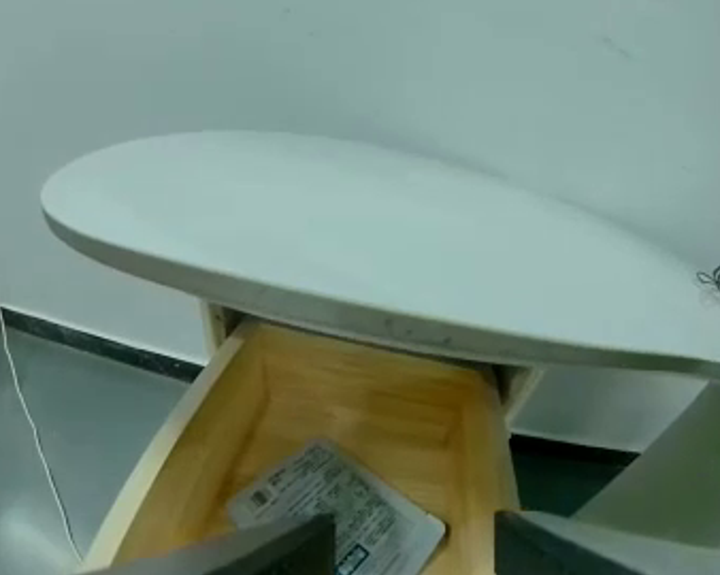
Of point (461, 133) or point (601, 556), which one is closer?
point (601, 556)

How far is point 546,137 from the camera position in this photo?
52.0 centimetres

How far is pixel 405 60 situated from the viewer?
0.518 meters

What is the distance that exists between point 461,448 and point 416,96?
56.0 centimetres

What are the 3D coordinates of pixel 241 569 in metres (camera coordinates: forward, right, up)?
(0.058, -0.032, -0.066)

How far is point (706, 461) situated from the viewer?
0.313 meters

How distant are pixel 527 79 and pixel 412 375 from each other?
0.551 metres

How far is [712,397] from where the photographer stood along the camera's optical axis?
0.373 meters

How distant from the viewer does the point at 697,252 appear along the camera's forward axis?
0.514m

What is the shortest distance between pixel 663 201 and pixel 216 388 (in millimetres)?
820

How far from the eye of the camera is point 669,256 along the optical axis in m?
0.492

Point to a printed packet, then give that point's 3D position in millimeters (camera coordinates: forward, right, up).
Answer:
(331,501), at (234, -30, -178)

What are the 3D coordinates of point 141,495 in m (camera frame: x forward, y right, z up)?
(0.142, -0.127, -0.107)

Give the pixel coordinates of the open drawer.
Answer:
(386, 397)

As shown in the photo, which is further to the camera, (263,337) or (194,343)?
(194,343)

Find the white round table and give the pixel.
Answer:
[363, 233]

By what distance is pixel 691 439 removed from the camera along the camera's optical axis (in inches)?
14.50

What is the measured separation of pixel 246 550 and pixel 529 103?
675mm

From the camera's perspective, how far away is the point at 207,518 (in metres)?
0.210

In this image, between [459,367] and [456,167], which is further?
[456,167]
